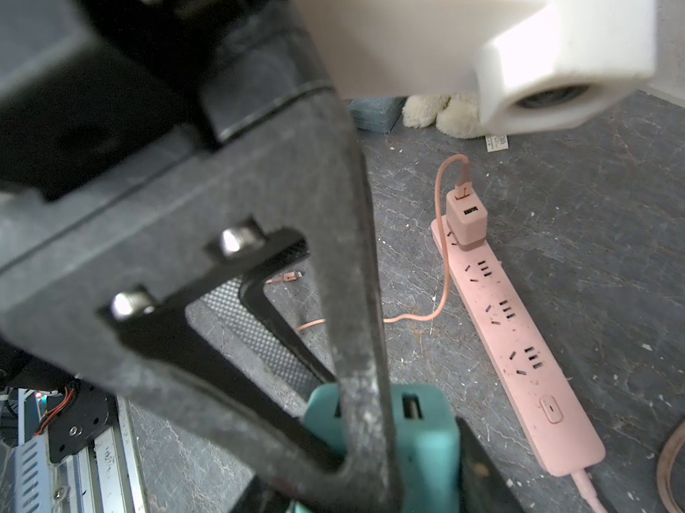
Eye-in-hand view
To nest the pink power strip onto the rounded teal adapter cube @ (427, 431), which horizontal direction must the pink power strip move as the camera sees it: left or right? Answer: Left.
If a laser dot intended for the rounded teal adapter cube @ (427, 431) fell on the pink power strip, would the dot be off to the left or right of where it should be? Answer: Right.
Suppose a lens blur is added that grows stronger with distance from the camera. Which of the rounded teal adapter cube @ (427, 431) or the pink power strip would be more blurred? Answer: The pink power strip.
With only the camera's flash lighting them and equally reflective surfaces, which should I tell someone will look brighter, the rounded teal adapter cube @ (427, 431) or the pink power strip? Answer: The rounded teal adapter cube.
